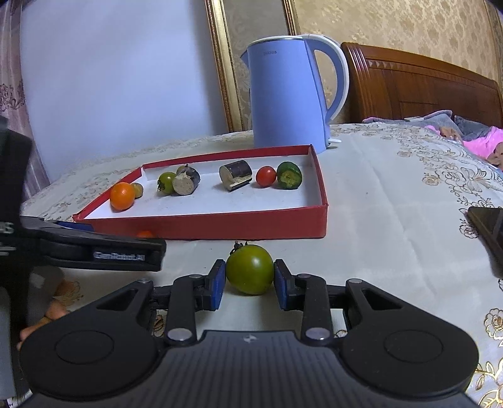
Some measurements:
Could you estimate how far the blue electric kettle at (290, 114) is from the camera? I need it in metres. The camera is 0.386 m from the blue electric kettle at (290, 114).
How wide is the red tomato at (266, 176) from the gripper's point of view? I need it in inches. Something like 1.1 in.
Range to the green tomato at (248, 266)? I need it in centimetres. Estimated at 13.4 cm.
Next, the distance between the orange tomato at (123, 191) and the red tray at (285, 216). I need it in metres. Looks like 0.253 m.
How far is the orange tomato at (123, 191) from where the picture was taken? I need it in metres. I'd estimate 0.318 m.
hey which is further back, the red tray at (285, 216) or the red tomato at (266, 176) Probably the red tomato.
